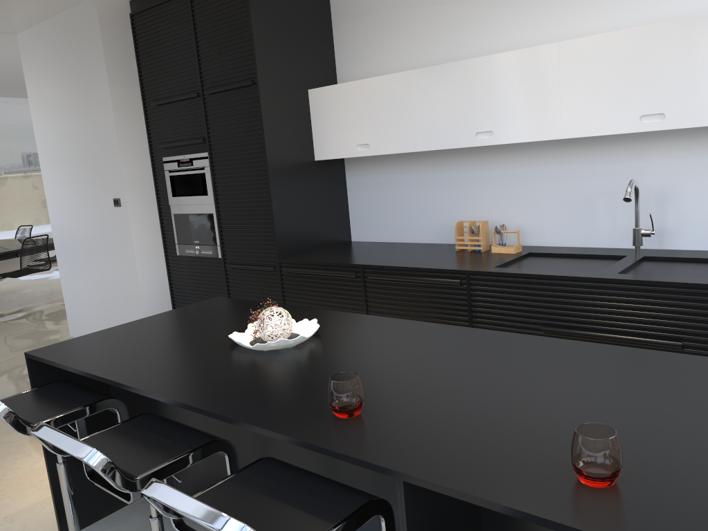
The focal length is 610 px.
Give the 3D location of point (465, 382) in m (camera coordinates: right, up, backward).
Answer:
(0.33, -0.34, -1.79)

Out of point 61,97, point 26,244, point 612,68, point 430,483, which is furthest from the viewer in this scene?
point 26,244

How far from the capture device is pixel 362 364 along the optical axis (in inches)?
79.5

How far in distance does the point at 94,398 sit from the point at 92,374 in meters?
0.14

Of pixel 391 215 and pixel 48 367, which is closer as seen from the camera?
pixel 48 367

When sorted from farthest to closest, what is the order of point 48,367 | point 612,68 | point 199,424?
point 612,68
point 48,367
point 199,424

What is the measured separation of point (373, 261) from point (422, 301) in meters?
0.46

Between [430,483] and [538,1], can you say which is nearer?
[430,483]

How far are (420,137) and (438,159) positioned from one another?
1.27ft

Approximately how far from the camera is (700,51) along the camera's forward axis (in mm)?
2896

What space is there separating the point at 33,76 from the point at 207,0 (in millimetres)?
2302

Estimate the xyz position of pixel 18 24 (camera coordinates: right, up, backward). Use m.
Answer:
(-2.91, 2.09, -5.31)

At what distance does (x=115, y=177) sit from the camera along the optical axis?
5004 millimetres

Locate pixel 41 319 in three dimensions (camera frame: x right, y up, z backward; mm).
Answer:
(-3581, -623, -7034)

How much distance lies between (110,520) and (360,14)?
143 inches

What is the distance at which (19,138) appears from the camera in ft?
37.0

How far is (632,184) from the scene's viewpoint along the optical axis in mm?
3196

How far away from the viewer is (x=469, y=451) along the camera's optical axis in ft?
4.54

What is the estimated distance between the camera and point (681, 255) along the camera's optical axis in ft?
10.7

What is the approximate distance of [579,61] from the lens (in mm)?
3249

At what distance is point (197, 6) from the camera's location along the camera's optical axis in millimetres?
4382

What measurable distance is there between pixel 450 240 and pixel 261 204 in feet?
4.48

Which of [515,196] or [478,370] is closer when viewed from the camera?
[478,370]
